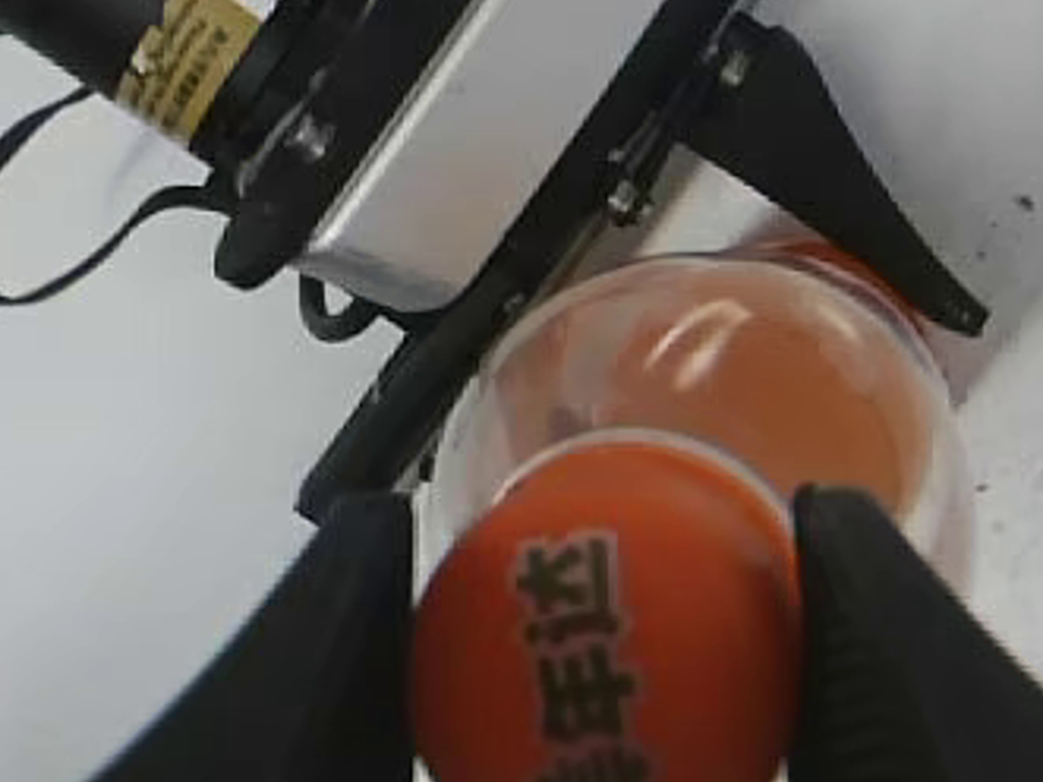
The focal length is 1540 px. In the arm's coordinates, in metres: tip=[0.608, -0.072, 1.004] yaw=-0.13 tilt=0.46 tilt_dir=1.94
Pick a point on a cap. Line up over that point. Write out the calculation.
Cap: pixel (603, 688)
Going straight down, the gripper lands at: (609, 618)
Error right in the picture ≈ 0.002 m
Error up in the picture ≈ -0.002 m
Picture right, in the arm's axes = (cos(yaw), sin(yaw)) = (cos(-0.13), sin(-0.13)) = (0.992, -0.130)
Picture up, in the arm's axes = (-sin(yaw), cos(yaw)) = (0.130, 0.992)
Move = error right · picture right + error up · picture up = 0.002 · (0.992, -0.130) + (-0.002) · (0.130, 0.992) = (0.002, -0.002) m
New position = tip + move = (0.608, -0.072) + (0.002, -0.002) = (0.610, -0.074) m
Distance to move = √(0.002² + (-0.002)²) = 0.003 m
Lined up before the move (within 0.02 m)? 0.003 < 0.02, so yes
